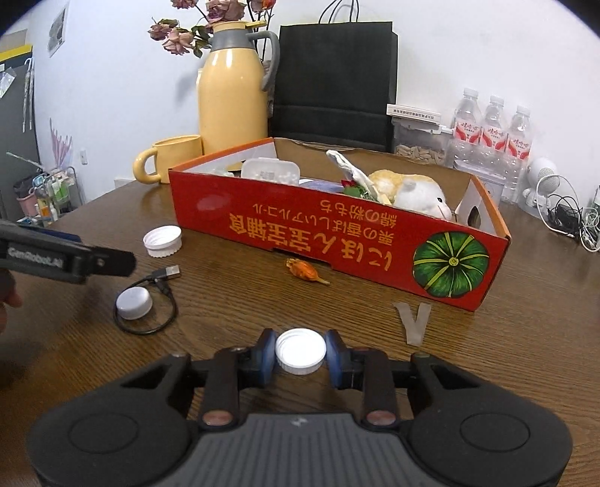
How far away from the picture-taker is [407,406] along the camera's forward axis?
0.126 metres

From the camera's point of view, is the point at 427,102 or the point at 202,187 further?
the point at 427,102

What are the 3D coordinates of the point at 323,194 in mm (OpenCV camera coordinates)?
(17, -57, 205)

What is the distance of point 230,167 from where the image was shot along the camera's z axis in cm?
35.6

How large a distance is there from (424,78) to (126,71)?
1.111 metres

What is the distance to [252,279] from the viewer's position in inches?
9.05

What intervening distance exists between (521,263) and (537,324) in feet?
0.399

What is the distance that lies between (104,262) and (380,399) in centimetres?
17.0

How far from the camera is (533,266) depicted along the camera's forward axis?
0.266 metres

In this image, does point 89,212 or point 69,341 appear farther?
point 89,212

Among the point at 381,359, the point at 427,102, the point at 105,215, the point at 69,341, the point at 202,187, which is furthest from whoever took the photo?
the point at 427,102

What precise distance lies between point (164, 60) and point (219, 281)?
0.967 meters

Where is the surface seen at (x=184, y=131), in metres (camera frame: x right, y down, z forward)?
(-0.395, -0.476, 0.812)

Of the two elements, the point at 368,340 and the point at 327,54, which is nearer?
the point at 368,340

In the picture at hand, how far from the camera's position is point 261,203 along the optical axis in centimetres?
23.5

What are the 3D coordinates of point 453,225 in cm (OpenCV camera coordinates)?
(10.7, -3.1, 17.2)

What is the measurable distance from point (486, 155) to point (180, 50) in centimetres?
70.5

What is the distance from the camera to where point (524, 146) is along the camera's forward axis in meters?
0.397

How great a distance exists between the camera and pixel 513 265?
26.7cm

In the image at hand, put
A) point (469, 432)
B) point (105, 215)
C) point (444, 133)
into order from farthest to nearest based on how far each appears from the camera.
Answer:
point (444, 133) → point (105, 215) → point (469, 432)

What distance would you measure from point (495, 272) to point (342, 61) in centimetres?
49.6

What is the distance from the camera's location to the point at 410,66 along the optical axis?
464mm

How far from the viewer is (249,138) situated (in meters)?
0.482
